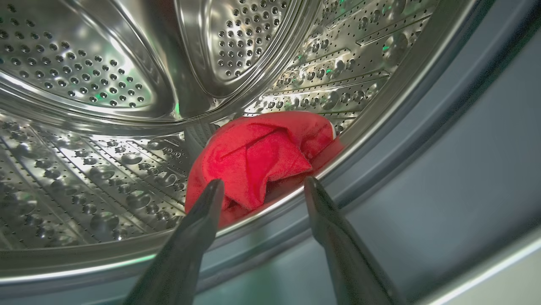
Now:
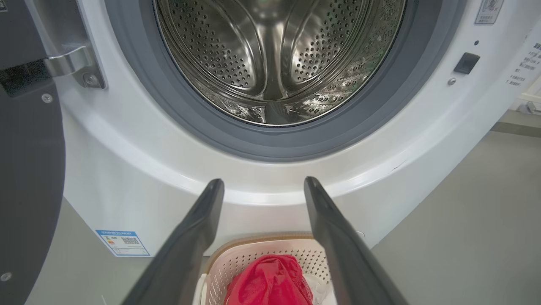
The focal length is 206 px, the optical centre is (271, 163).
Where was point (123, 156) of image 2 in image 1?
out of view
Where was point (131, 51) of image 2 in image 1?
out of view
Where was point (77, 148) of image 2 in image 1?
out of view
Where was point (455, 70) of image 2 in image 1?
out of view
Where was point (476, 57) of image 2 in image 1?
out of view
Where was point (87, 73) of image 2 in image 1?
out of view
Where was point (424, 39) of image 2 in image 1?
out of view
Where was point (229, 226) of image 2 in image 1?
out of view
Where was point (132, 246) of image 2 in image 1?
out of view
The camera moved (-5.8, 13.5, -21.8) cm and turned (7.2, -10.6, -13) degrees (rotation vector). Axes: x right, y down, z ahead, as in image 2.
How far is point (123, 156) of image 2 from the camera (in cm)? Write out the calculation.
Match in image 1: out of view, so can't triangulate
Estimated depth: about 25.8 cm
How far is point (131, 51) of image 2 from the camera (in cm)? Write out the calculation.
Match in image 1: out of view, so can't triangulate
Estimated depth: about 19.4 cm
